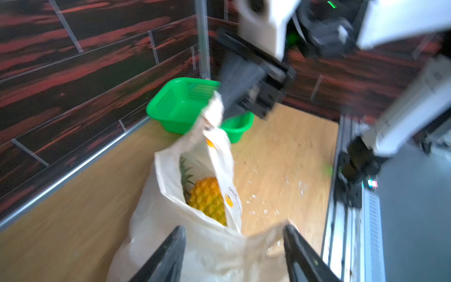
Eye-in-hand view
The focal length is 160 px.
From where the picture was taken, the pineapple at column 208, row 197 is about 0.335 metres away.
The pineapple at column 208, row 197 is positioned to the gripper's left.
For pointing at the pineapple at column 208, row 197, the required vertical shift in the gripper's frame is down.
